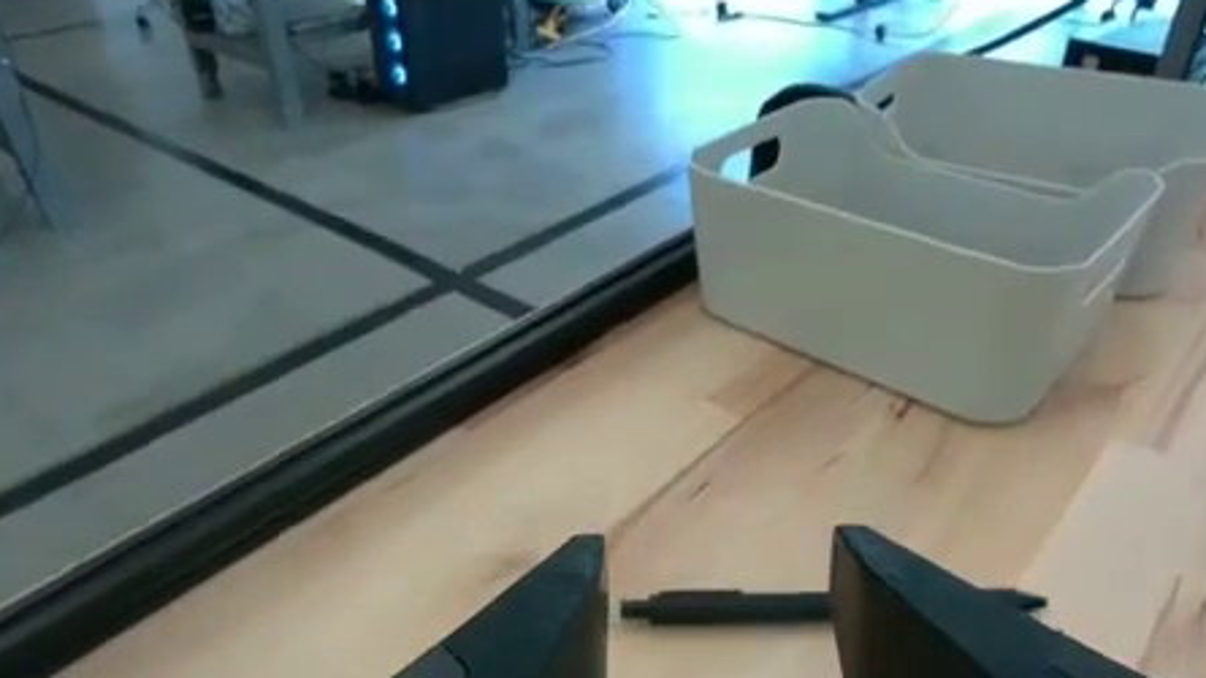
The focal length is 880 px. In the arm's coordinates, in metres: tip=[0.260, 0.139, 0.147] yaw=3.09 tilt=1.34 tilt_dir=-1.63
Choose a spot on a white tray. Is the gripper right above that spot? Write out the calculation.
White tray: pixel (930, 275)
Going straight down, the gripper lands: below the picture
Error right in the picture ≈ 0.112 m
Error up in the picture ≈ 0.254 m
Picture right, in the arm's axes = (cos(yaw), sin(yaw)) = (cos(3.09), sin(3.09)) = (-0.999, 0.052)
Picture up, in the arm's axes = (-sin(yaw), cos(yaw)) = (-0.052, -0.999)
Move = error right × picture right + error up × picture up = 0.112 × (-0.999, 0.052) + 0.254 × (-0.052, -0.999) = (-0.125, -0.248) m
New position = tip + move = (0.260, 0.139) + (-0.125, -0.248) = (0.135, -0.109) m
Length of the move = √((-0.125)² + (-0.248)²) = 0.278 m
Lined up (within 0.02 m)? 0.278 ≥ 0.02, so no
